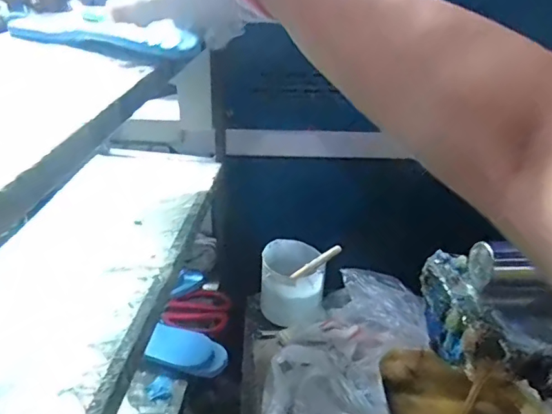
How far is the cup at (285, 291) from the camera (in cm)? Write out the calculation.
Edge pixels: (291, 239), (291, 326)
Actual size ~ 12.4 cm
Size in pixels = 326 - 239 = 87 px
Focal length ~ 480 px
Depth = focal length * actual size / size in pixels = 480 * 12.4 / 87 = 68.4 cm
